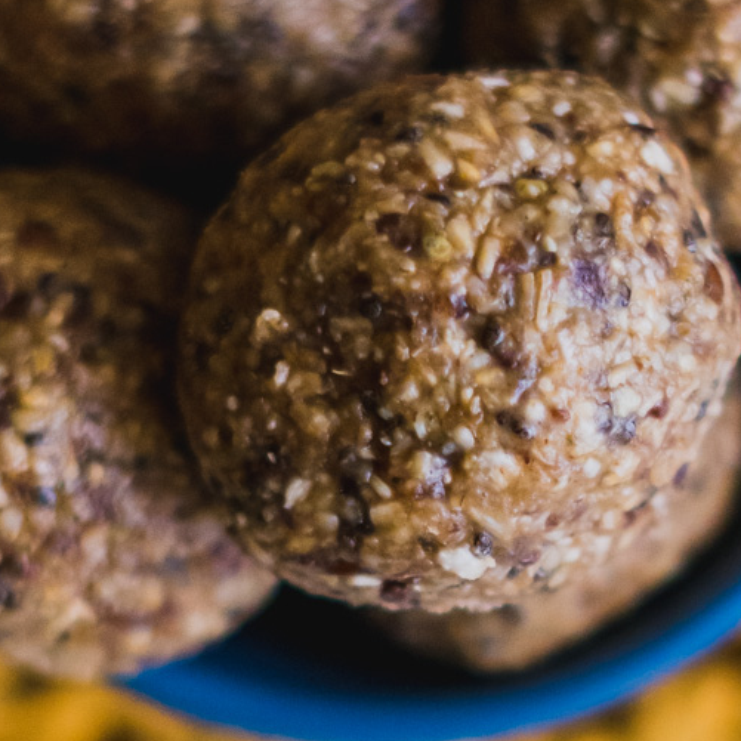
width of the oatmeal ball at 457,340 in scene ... 4.0 cm
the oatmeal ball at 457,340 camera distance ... 21.3 cm
